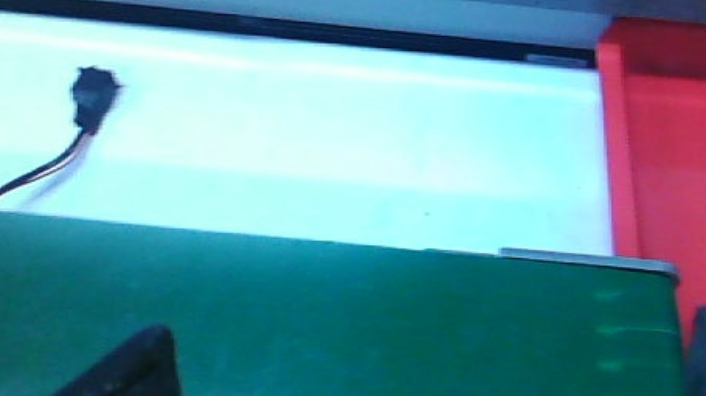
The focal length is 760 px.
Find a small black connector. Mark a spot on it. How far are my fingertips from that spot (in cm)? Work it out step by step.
Where the fingertips would meet: at (446, 376), depth ≈ 11.7 cm
Small black connector: at (95, 90), depth ≈ 44.2 cm
Forward = object depth - fingertip depth = 44.2 - 11.7 = 32.5 cm
Right of the fingertips ≈ -19.3 cm
Down from the fingertips ≈ -7.6 cm
Distance = √(forward² + right² + down²) = √(32.5² + (-19.3)² + (-7.6)²) = 38.6 cm
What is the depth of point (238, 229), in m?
0.412
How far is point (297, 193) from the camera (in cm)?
42.6
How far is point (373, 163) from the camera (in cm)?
43.9
